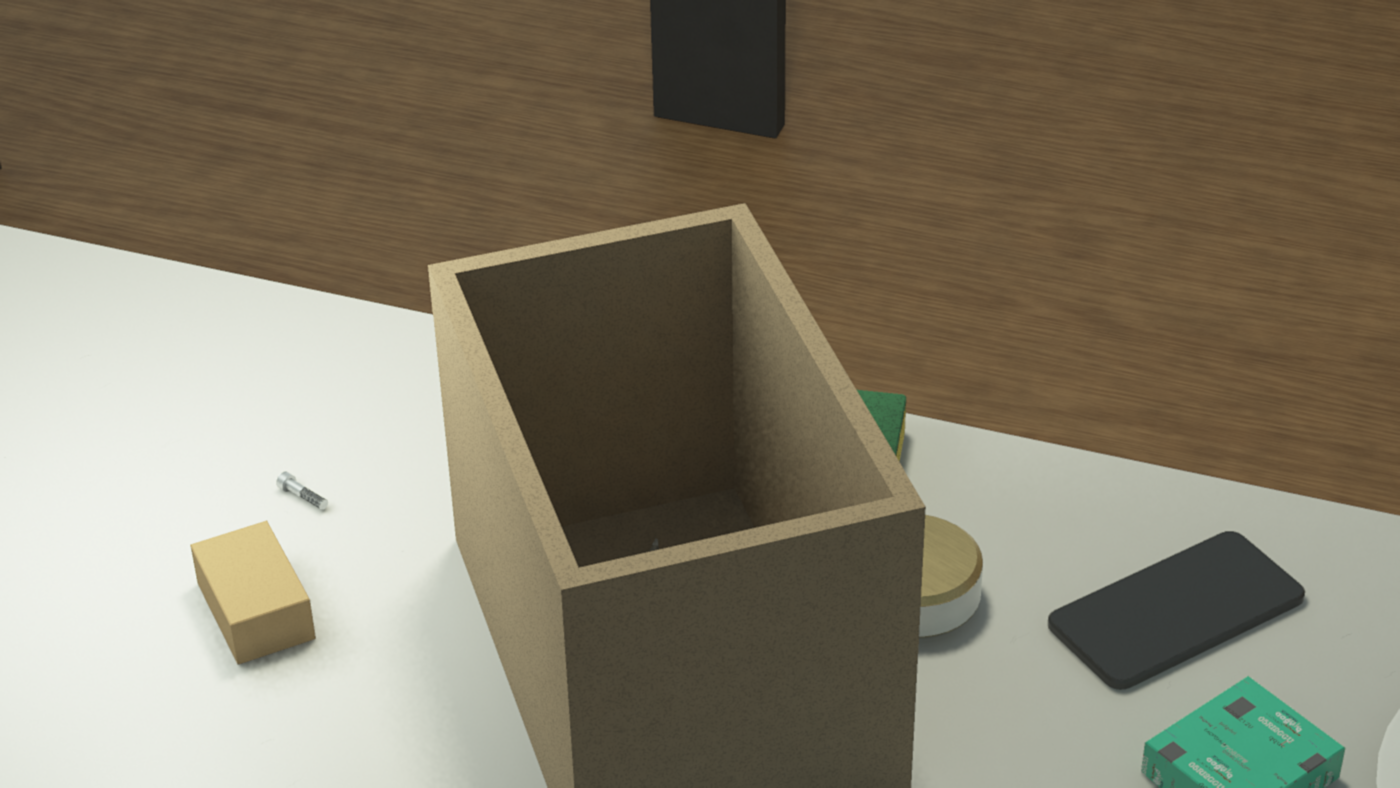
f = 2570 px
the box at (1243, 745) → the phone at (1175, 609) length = 0.4 feet
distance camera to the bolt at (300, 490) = 5.6 feet
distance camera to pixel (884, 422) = 5.6 feet
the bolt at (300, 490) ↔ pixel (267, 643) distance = 0.5 feet
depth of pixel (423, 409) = 5.8 feet
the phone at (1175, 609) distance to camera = 5.3 feet
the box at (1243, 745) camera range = 4.9 feet
